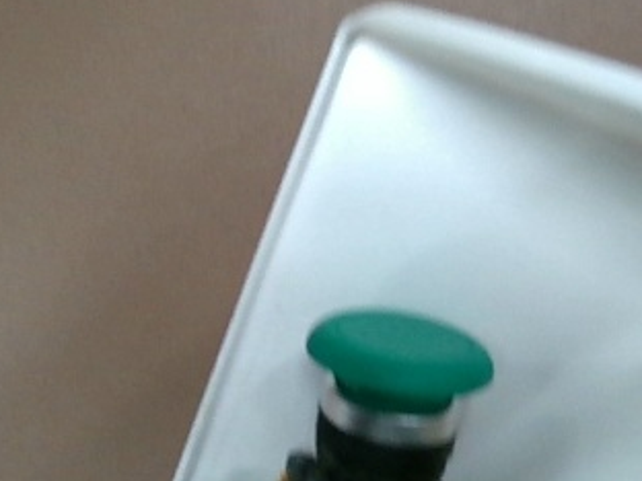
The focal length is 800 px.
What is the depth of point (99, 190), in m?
0.261
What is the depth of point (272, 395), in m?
0.221
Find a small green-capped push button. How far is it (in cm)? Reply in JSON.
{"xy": [396, 362], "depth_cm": 16.9}
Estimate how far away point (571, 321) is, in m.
0.219
